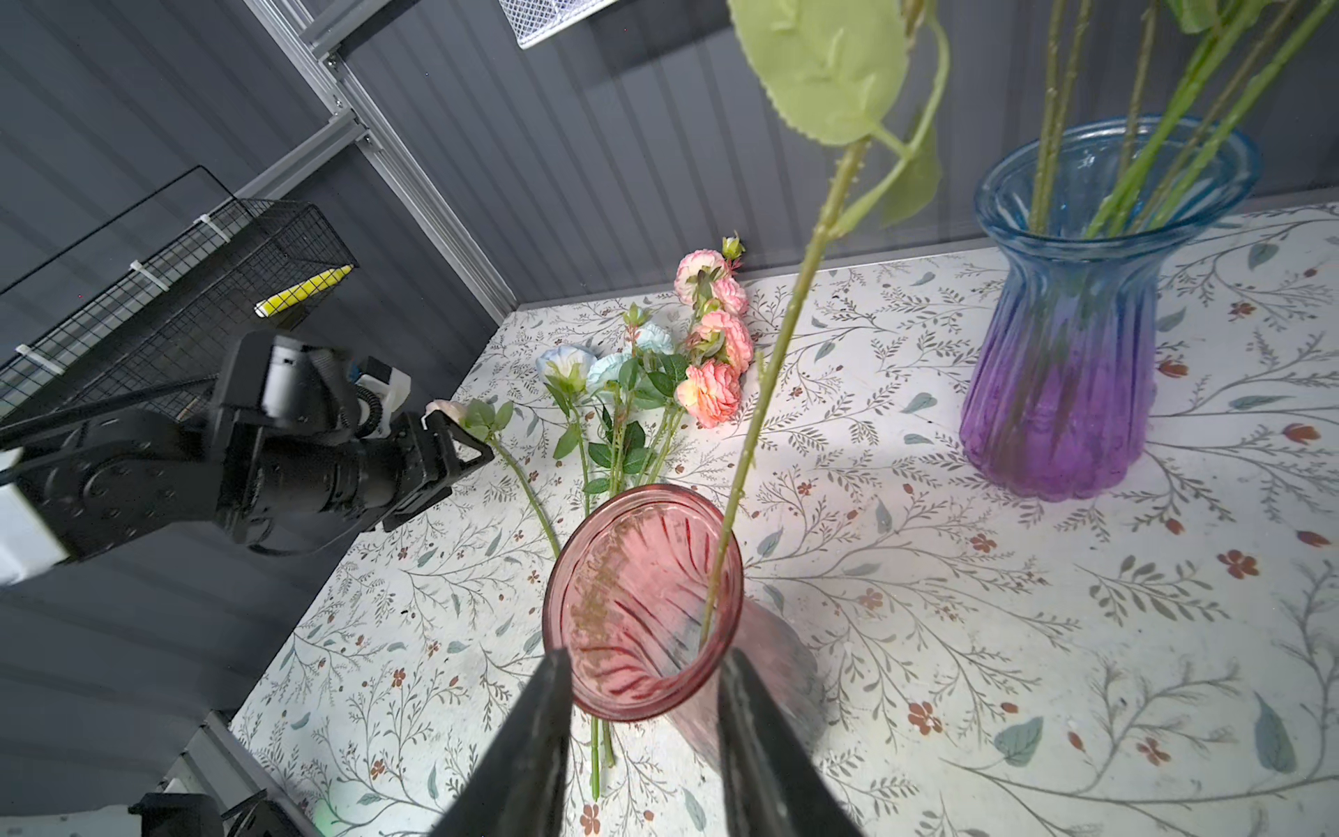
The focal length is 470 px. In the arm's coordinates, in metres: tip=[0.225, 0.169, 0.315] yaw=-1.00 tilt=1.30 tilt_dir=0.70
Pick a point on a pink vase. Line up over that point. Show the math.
Pink vase: at (625, 597)
Going straight down, the gripper lands: below the image
Error right in the image ≈ -0.065 m
Error up in the image ≈ 0.081 m
Image right, in the arm's axes = (cos(yaw), sin(yaw)) = (cos(-1.00), sin(-1.00)) = (0.540, -0.841)
Image up, in the arm's axes = (-sin(yaw), cos(yaw)) = (0.841, 0.540)
Move = error right × image right + error up × image up = -0.065 × (0.540, -0.841) + 0.081 × (0.841, 0.540) = (0.033, 0.098) m
New position = tip + move = (0.225, 0.169) + (0.033, 0.098) = (0.258, 0.267) m
Length of the move = √(0.033² + 0.098²) = 0.103 m
Lined up before moving (within 0.02 m)? 0.103 ≥ 0.02, so no
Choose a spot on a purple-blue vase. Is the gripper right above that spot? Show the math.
Purple-blue vase: at (1062, 381)
Going straight down, the gripper lands: below the image
Error right in the image ≈ 0.198 m
Error up in the image ≈ 0.178 m
Image right, in the arm's axes = (cos(yaw), sin(yaw)) = (cos(-1.00), sin(-1.00)) = (0.540, -0.841)
Image up, in the arm's axes = (-sin(yaw), cos(yaw)) = (0.841, 0.540)
Move = error right × image right + error up × image up = 0.198 × (0.540, -0.841) + 0.178 × (0.841, 0.540) = (0.257, -0.070) m
New position = tip + move = (0.225, 0.169) + (0.257, -0.070) = (0.482, 0.099) m
Length of the move = √(0.257² + (-0.070)²) = 0.266 m
Lined up (within 0.02 m)? 0.266 ≥ 0.02, so no
